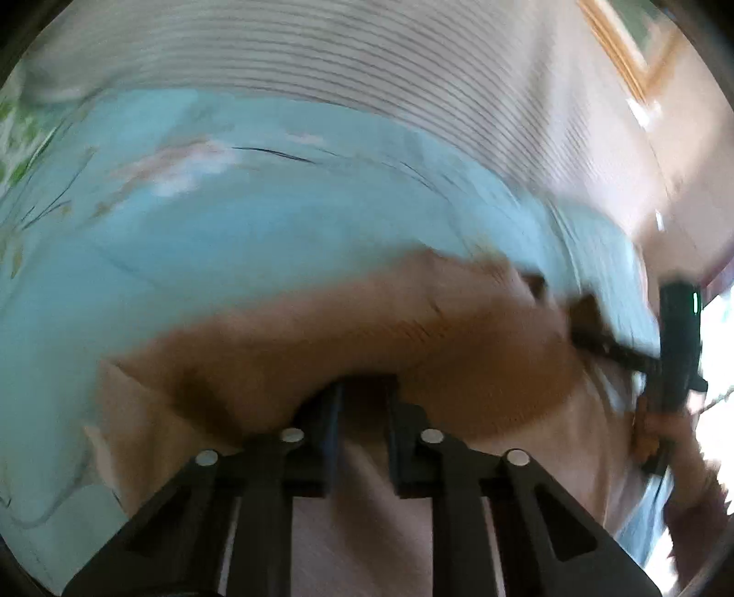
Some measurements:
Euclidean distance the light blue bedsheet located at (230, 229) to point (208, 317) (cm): 5
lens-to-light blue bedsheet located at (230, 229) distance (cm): 13
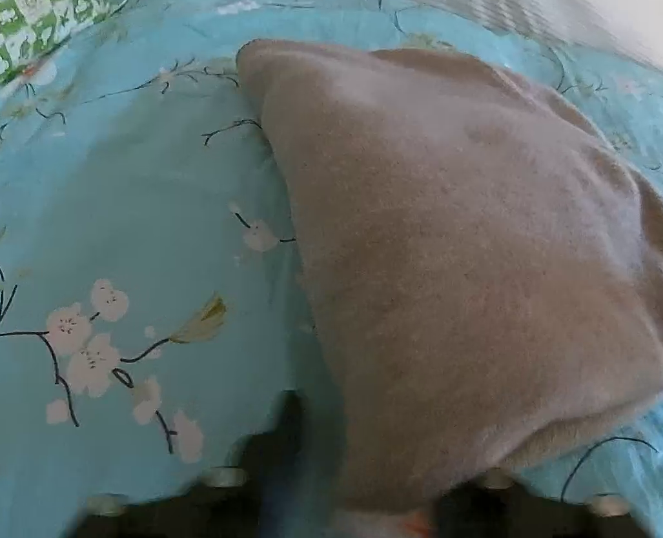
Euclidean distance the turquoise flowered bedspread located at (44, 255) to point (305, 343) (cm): 14
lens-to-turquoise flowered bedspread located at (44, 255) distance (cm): 16
